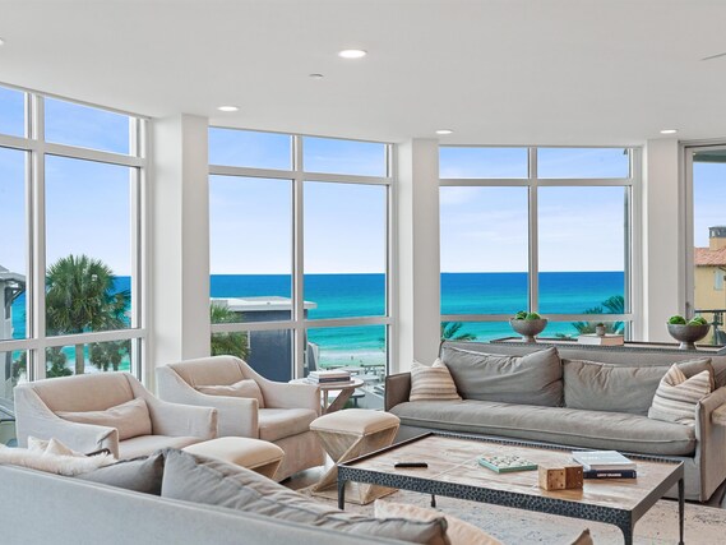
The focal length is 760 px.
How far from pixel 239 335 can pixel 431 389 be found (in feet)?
6.68

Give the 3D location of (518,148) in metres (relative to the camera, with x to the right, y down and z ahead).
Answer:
(1.57, -1.25, 7.69)

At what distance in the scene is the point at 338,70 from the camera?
470 centimetres

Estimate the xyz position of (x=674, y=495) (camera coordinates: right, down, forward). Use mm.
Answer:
(1804, 1294, 4385)

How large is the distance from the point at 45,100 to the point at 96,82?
0.69m

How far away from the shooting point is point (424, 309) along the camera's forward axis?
23.9 feet

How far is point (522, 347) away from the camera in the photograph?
5633 millimetres

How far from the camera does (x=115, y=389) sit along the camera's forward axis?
452 cm

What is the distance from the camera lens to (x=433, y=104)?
223 inches

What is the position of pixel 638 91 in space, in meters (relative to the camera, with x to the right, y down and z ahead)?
(1.92, -1.26, 5.29)

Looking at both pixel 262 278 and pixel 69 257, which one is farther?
pixel 262 278

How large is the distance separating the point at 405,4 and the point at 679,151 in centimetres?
475

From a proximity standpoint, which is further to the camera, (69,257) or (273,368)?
(273,368)

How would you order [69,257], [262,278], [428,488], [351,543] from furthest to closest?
[262,278] → [69,257] → [428,488] → [351,543]

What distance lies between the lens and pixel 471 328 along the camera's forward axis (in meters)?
7.72

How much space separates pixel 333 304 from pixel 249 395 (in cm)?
222

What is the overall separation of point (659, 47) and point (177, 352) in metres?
4.07

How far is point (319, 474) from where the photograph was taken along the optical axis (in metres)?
5.07

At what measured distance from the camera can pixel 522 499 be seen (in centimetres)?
315

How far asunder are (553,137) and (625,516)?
15.5 feet

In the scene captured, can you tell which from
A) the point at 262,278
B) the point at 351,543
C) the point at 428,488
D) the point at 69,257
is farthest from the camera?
the point at 262,278

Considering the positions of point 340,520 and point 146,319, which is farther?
point 146,319

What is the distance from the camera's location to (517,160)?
7715 mm
